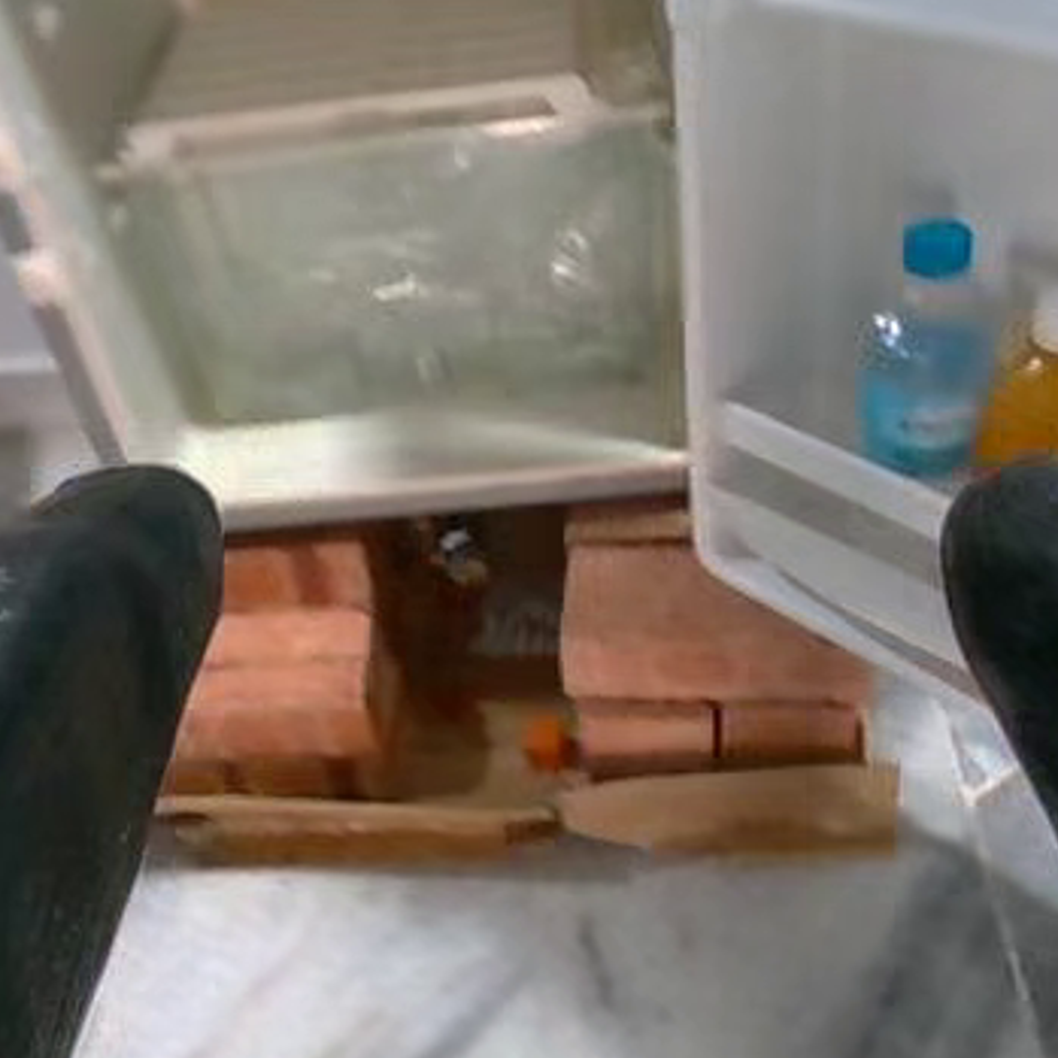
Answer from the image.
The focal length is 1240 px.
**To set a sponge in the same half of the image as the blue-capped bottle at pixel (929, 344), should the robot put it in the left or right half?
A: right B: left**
A

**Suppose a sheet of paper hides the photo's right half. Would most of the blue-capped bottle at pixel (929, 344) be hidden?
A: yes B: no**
A

